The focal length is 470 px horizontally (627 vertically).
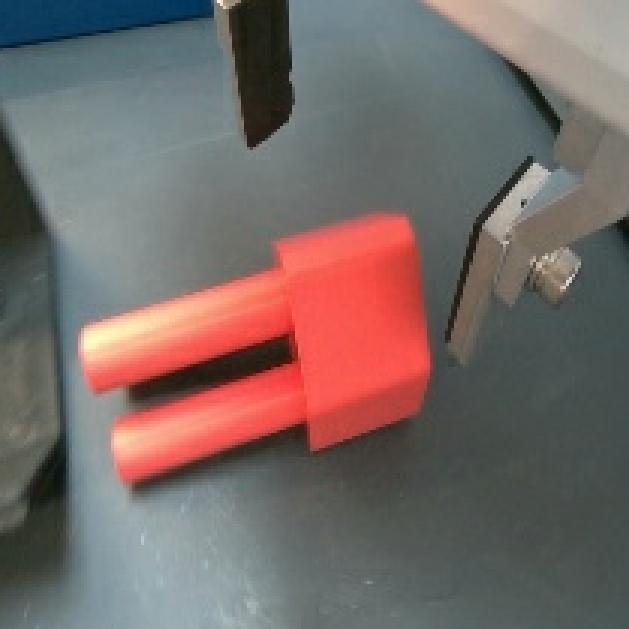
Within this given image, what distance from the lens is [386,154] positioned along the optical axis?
9.17 inches

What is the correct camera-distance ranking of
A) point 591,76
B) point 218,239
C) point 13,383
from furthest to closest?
point 218,239, point 13,383, point 591,76

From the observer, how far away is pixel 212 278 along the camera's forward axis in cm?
19.5

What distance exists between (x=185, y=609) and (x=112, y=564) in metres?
0.025

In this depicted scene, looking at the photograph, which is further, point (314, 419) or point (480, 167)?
point (480, 167)

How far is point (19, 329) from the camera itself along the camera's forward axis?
0.172 meters

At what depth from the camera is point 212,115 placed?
0.778 ft

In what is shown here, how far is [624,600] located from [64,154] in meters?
0.260

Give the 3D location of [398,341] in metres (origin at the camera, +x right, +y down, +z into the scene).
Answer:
(0.026, 0.006, 0.144)

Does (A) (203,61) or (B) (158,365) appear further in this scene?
(A) (203,61)

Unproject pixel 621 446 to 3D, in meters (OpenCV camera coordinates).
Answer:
(0.117, 0.038, 0.173)

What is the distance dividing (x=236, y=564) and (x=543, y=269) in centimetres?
11.1

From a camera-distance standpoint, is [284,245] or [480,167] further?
[480,167]

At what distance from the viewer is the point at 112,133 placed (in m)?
0.227

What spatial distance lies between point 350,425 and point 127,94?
0.176m

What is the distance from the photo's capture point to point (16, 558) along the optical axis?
146 millimetres

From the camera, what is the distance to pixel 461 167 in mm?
232

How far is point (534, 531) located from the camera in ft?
0.519

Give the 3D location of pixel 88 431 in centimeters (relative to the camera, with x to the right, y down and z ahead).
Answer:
(-7.7, 3.0, 16.4)

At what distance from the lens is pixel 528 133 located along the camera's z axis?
247 millimetres

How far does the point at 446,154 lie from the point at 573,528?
142 millimetres

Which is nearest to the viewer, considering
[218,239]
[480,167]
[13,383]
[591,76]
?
[591,76]

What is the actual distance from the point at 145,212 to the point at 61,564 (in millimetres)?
109
